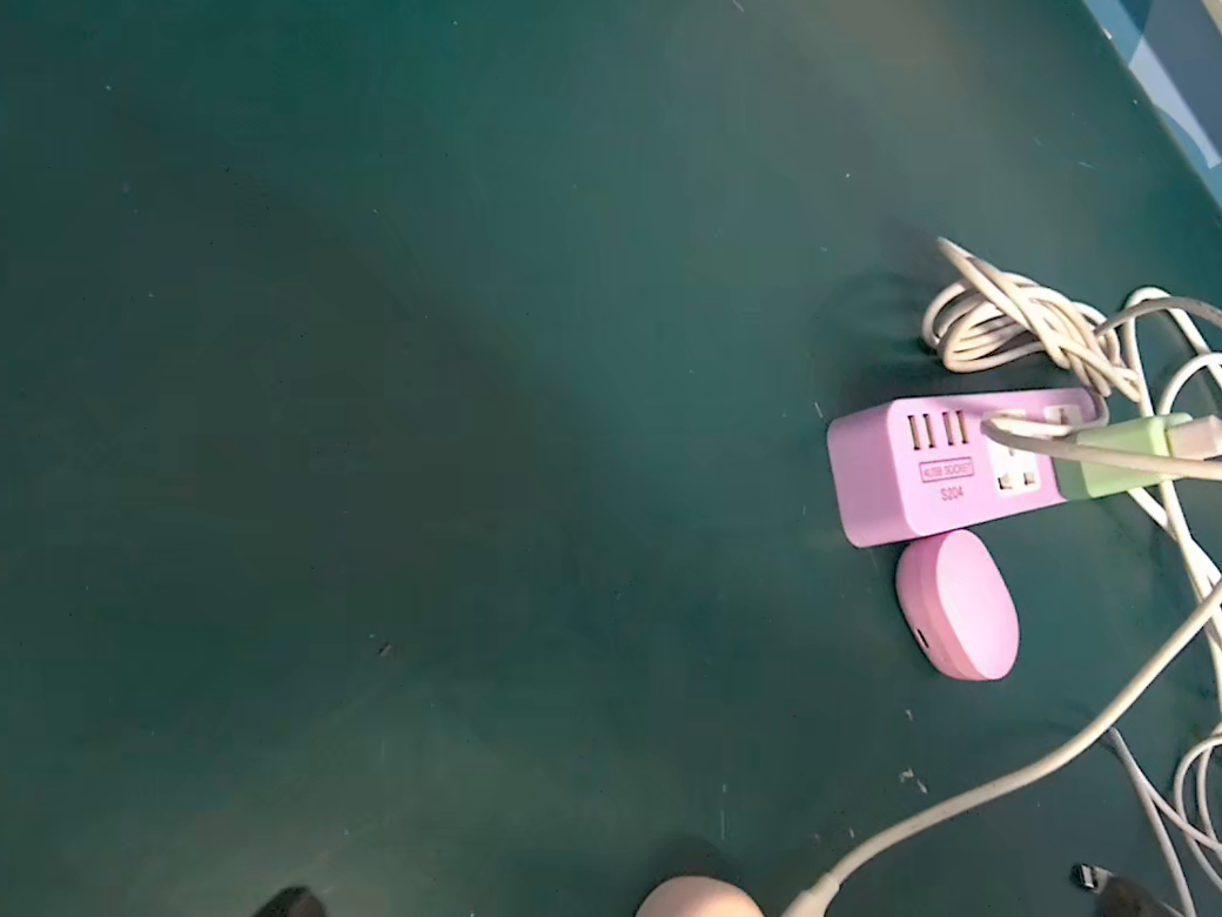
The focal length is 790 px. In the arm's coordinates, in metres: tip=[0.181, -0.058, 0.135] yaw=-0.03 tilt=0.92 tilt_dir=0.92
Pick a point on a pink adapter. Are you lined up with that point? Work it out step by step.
Pink adapter: at (922, 479)
Going straight down, the gripper lands at: (393, 779)
Error right in the picture: about 0.169 m
Error up in the picture: about 0.084 m
Picture right, in the arm's axes = (cos(yaw), sin(yaw)) = (cos(-0.03), sin(-0.03)) = (1.000, -0.030)
Picture up, in the arm's axes = (-sin(yaw), cos(yaw)) = (0.030, 1.000)
Move = error right * picture right + error up * picture up = 0.169 * (1.000, -0.030) + 0.084 * (0.030, 1.000) = (0.172, 0.079) m
New position = tip + move = (0.181, -0.058) + (0.172, 0.079) = (0.353, 0.021) m
Distance to move = sqrt(0.172^2 + 0.079^2) = 0.189 m
Lined up (within 0.02 m)? 0.189 >= 0.02, so no
